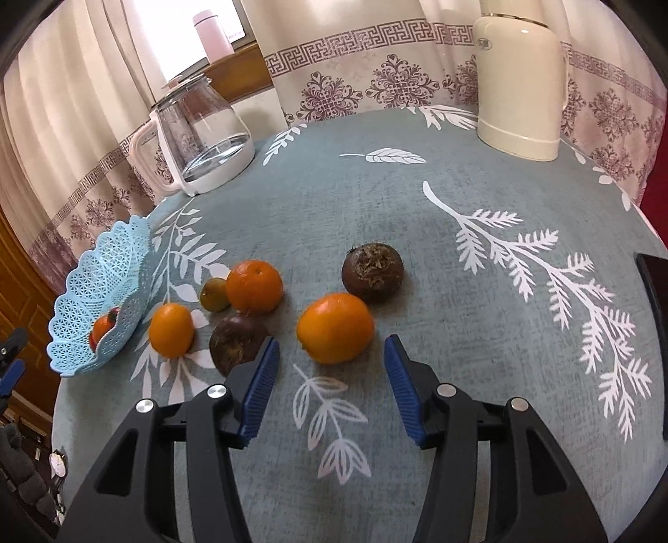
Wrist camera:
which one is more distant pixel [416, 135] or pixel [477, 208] Pixel [416, 135]
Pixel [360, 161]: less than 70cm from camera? Yes
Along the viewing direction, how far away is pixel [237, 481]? 10.6cm
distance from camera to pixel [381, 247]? 16.3cm
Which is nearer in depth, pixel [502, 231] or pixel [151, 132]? Pixel [502, 231]
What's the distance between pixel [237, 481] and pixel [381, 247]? 17.1cm
